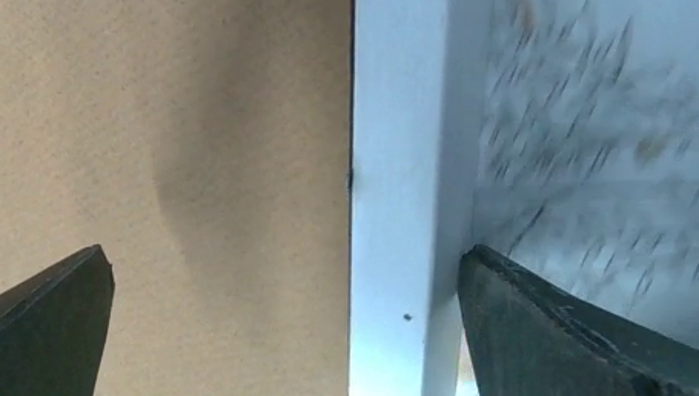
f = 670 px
distance camera pixel column 99, row 347
Reply in plain English. 13.9 centimeters or so.
distance camera pixel column 538, row 280
Reply in plain English. 12.2 centimeters or so.
distance camera pixel column 472, row 105
Reply in plain English. 13.8 centimeters or so.
